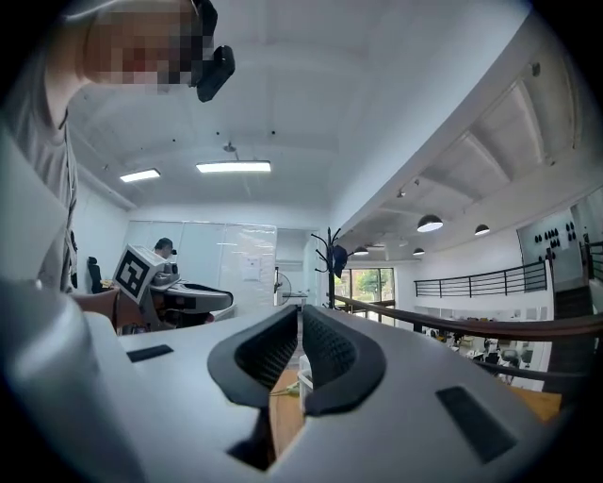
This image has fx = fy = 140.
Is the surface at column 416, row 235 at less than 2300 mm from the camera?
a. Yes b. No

b

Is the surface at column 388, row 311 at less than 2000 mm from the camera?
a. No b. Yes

b

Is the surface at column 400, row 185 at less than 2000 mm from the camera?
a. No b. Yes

b

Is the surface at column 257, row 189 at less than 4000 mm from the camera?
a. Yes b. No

a

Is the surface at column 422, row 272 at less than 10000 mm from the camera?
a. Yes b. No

a

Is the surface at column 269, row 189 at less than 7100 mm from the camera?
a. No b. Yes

b

